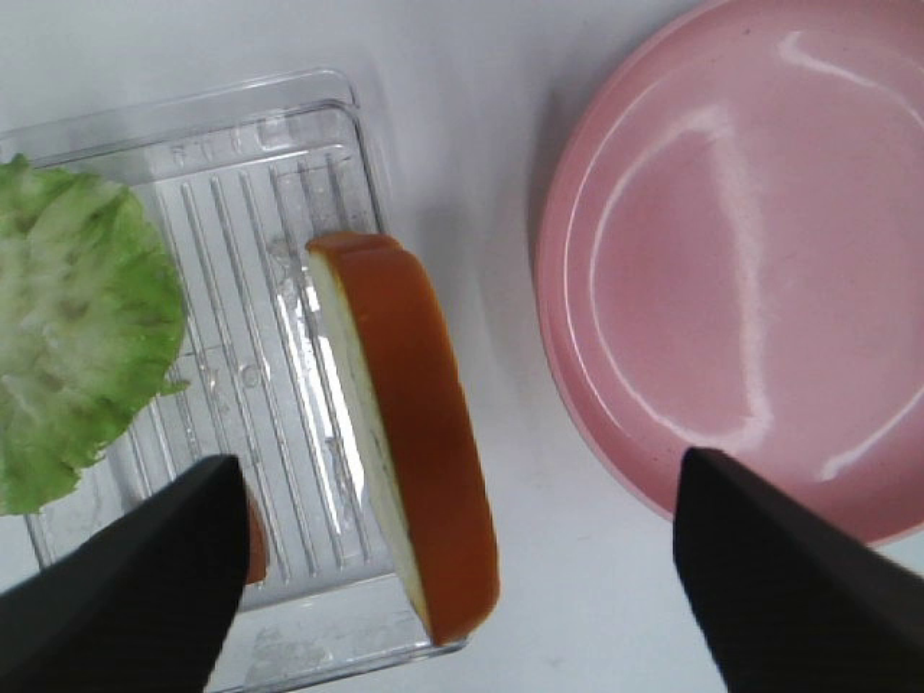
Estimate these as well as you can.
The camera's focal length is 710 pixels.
1. To tow the lettuce closer to the centre of the photo, which side of it should the rope be tied to, left or right? Answer in JSON.
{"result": "right"}
2. Pushing the tray located at <249, 169> from its left side in the image, would it travel toward the edge or the middle of the photo? Answer in JSON.
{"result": "the middle"}
3. Would nudging the camera rightward bring the tray located at <249, 169> closer to the middle of the view? Answer in JSON.
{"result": "no"}
